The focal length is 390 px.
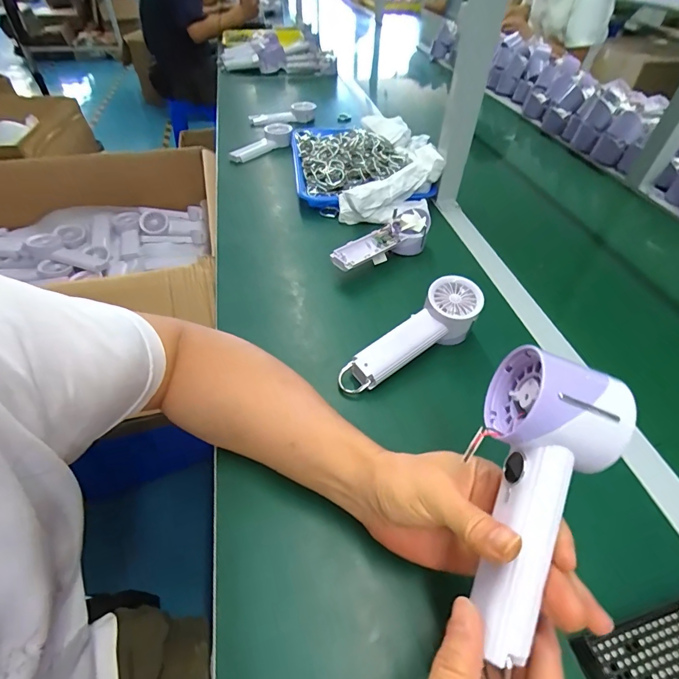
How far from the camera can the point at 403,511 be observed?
0.26 m

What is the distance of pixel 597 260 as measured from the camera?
3.099ft

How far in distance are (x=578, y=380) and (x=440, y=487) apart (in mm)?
105

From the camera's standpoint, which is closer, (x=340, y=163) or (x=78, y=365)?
(x=78, y=365)

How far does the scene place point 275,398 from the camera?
13.32 inches

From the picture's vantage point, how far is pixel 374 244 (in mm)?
583

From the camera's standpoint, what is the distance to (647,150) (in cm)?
76.8

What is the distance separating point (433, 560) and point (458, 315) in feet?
0.83

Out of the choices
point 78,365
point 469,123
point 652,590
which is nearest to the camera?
point 78,365

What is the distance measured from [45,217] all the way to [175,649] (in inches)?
37.40

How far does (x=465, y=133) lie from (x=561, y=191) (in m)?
0.49

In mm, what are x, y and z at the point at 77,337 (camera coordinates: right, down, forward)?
(-172, -2, 256)

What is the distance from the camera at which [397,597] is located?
0.987 feet

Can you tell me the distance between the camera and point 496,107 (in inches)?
48.90

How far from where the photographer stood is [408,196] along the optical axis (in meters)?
0.69

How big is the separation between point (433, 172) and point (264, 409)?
541mm

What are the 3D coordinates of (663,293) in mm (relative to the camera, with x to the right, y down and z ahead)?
(686, -98, 826)

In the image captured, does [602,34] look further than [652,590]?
Yes

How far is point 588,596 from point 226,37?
1946 mm

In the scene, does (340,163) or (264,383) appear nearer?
(264,383)

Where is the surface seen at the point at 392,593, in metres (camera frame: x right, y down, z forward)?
(0.041, 0.196, 0.303)

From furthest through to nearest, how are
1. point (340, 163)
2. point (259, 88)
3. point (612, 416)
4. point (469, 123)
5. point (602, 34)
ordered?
point (602, 34) > point (259, 88) > point (340, 163) > point (469, 123) > point (612, 416)

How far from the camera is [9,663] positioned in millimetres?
247
